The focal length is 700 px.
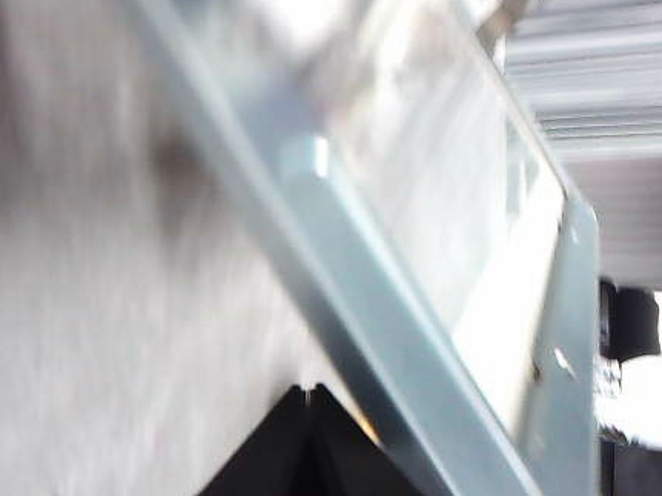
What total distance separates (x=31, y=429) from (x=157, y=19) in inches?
4.20

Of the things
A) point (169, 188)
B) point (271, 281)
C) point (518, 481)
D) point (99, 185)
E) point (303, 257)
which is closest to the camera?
point (303, 257)

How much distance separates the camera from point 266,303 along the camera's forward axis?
28.2 centimetres

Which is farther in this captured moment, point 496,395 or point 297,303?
point 496,395

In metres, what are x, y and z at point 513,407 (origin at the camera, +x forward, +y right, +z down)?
(0.221, 0.057, 0.050)

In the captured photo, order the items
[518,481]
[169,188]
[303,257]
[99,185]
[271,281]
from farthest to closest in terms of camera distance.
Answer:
[271,281], [169,188], [99,185], [518,481], [303,257]

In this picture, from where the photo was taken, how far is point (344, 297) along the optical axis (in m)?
0.114

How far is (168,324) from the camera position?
21.8 centimetres

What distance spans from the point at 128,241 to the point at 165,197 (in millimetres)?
23

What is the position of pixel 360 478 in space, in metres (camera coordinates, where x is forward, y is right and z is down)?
(0.087, 0.004, 0.028)

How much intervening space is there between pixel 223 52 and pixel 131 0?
0.017 meters

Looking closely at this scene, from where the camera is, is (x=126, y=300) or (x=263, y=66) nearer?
(x=263, y=66)

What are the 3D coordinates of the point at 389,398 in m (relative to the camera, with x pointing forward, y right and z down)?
(0.115, 0.010, 0.025)

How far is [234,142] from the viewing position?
112 millimetres

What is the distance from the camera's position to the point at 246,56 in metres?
0.123

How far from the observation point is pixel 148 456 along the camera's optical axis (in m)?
0.211

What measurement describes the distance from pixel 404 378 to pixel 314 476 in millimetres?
22

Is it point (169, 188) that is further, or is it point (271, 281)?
point (271, 281)

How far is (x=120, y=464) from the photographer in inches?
7.80

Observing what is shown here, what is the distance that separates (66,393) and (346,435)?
0.106 metres

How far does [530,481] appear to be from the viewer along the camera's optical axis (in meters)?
0.145

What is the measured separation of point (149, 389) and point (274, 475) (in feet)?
0.426

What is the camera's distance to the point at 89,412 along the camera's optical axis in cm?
18.6
